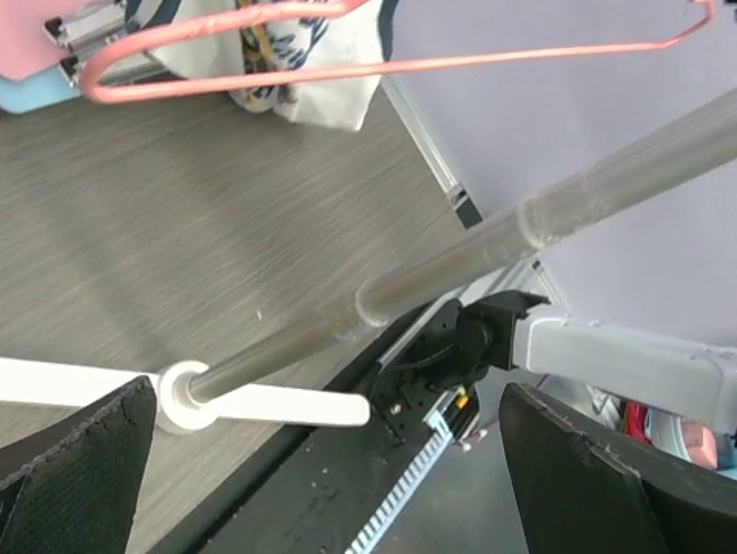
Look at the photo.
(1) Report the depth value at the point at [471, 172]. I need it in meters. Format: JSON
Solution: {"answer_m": 0.906}
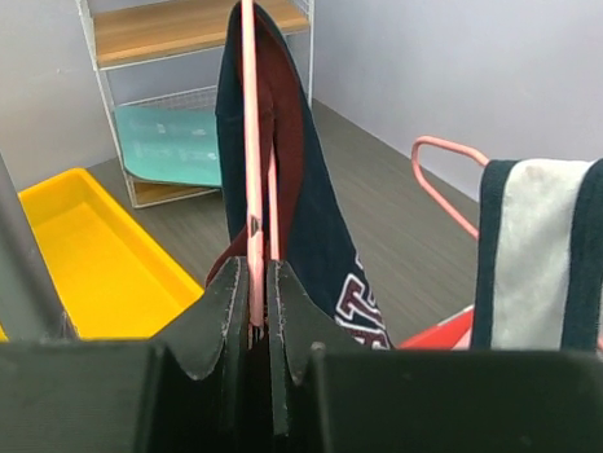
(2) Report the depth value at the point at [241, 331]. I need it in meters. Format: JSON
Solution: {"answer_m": 0.094}
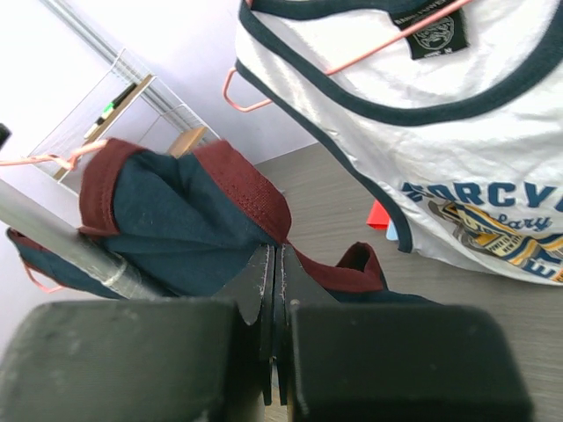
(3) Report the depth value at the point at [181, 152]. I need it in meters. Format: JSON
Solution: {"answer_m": 0.807}
